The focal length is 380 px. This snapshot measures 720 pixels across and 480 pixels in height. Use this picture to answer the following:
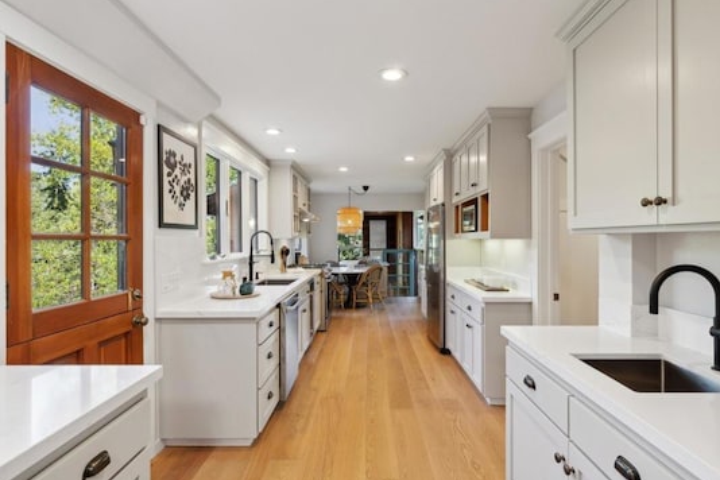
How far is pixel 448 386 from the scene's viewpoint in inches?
135

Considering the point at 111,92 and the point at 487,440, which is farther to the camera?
the point at 487,440

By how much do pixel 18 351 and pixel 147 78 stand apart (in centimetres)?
147

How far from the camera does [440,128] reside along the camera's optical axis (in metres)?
3.67

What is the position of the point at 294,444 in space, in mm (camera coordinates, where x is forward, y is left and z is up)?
(2511, 415, -1319)

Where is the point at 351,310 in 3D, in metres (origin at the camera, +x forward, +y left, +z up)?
(7.06, 0.14, -1.30)

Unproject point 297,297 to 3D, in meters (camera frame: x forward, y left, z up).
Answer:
(3.69, 0.59, -0.54)

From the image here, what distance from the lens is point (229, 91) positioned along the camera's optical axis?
2.72 meters

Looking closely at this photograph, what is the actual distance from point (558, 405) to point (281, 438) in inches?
75.1

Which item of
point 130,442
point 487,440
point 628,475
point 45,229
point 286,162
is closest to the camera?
point 628,475

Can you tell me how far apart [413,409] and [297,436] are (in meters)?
0.92

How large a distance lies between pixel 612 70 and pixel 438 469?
2.18 meters

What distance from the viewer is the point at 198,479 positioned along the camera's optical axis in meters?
2.17

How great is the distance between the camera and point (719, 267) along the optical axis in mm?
1349

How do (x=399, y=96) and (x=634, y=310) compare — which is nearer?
(x=634, y=310)

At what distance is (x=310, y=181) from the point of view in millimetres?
7133

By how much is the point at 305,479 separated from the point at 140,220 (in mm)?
1749

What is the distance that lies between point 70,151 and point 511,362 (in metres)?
2.24

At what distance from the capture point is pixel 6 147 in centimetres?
144

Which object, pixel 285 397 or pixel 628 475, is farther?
pixel 285 397

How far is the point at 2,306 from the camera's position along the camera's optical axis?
1.43m

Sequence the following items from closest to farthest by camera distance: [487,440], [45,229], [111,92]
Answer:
[45,229], [111,92], [487,440]

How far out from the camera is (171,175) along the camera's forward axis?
2630mm
